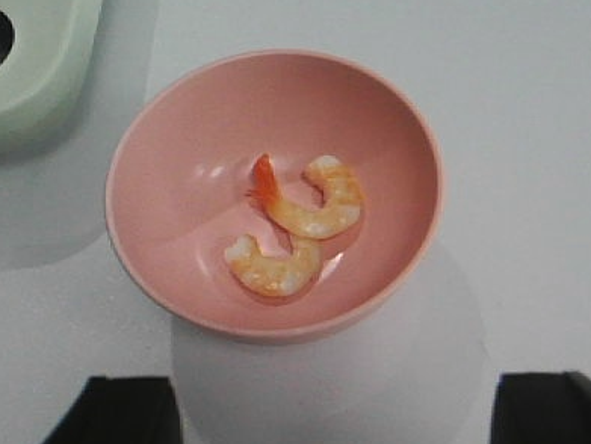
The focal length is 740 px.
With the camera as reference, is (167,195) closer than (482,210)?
Yes

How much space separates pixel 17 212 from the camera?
36.8cm

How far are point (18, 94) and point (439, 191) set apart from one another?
18.4 centimetres

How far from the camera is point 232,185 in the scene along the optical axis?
0.347 meters

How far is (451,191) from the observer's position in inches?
14.13

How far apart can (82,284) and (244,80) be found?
0.393ft

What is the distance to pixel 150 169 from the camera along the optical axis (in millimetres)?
319

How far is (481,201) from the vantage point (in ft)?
1.165

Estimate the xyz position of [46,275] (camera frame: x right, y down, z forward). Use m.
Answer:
(-0.116, 0.025, 0.351)

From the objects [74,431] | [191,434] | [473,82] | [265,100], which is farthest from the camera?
[473,82]

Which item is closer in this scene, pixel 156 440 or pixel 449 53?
pixel 156 440

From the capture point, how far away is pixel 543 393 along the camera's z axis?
0.338ft

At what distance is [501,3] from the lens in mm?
416

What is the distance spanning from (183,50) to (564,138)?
20.7 centimetres

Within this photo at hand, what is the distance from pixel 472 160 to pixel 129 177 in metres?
0.167

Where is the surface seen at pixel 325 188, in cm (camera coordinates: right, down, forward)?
(1.4, -1.6, 34.2)

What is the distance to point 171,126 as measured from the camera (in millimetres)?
325
